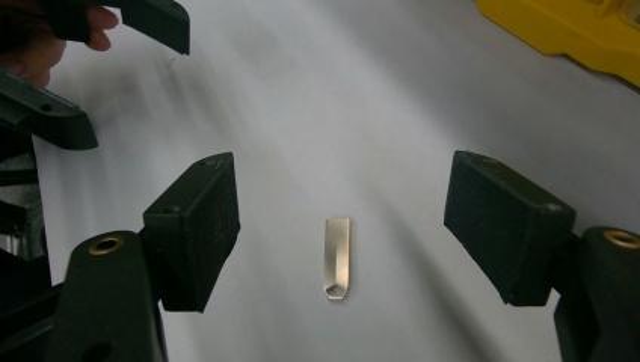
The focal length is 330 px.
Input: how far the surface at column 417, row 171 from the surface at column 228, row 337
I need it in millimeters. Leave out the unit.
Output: 126
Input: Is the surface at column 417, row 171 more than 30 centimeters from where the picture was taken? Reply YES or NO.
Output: NO
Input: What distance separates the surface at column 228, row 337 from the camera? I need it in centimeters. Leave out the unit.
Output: 16.0
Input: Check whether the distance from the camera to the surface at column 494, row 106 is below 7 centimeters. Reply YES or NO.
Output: NO
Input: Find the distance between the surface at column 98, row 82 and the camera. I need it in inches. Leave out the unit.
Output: 10.9
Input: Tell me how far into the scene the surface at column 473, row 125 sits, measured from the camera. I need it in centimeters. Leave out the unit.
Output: 17.1
